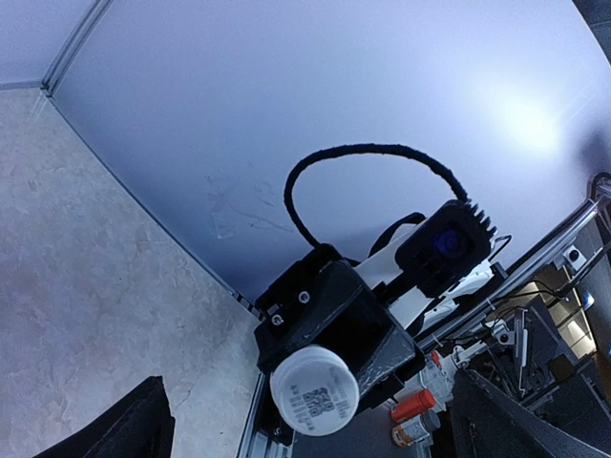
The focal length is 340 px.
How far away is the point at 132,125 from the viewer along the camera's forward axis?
1.979 ft

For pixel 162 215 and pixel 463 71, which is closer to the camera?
pixel 463 71

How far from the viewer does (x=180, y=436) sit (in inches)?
13.16

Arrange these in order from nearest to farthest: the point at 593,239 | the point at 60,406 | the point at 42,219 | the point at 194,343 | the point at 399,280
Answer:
the point at 399,280
the point at 60,406
the point at 42,219
the point at 194,343
the point at 593,239

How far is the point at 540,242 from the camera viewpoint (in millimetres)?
614

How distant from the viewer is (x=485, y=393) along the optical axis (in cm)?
7.4

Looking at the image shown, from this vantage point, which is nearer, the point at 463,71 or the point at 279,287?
the point at 279,287

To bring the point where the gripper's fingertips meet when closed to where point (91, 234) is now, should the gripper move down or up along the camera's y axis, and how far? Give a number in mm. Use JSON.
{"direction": "up", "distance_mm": 44}

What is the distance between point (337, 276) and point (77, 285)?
363 mm

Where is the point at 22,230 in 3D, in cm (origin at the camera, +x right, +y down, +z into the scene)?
(-36.9, 0.1, 32.9)

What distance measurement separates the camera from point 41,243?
0.346 m

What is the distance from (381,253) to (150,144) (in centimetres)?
57.3

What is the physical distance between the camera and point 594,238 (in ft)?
1.821

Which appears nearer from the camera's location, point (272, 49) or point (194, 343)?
point (194, 343)

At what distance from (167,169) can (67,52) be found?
1.207 feet

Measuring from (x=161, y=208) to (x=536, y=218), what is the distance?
79.0 centimetres

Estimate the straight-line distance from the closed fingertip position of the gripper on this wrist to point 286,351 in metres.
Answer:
0.032

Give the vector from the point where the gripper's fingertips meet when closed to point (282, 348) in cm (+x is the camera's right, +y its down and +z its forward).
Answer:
(-1.1, -0.4, 3.1)

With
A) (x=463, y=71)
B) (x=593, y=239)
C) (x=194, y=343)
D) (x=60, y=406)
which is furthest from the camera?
(x=593, y=239)

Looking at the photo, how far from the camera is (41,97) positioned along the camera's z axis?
1.608ft

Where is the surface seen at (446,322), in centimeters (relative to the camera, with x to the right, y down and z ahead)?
(30.8, 20.6, 68.3)

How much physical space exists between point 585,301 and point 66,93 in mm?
5526

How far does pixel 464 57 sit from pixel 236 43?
1.355 ft

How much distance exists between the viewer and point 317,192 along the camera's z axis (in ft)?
2.048

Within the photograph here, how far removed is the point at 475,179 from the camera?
58.8cm

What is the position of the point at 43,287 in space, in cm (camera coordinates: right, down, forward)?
(-31.6, 7.0, 31.5)

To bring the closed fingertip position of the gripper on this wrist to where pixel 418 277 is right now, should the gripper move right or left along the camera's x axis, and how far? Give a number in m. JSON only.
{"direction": "right", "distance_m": 0.059}
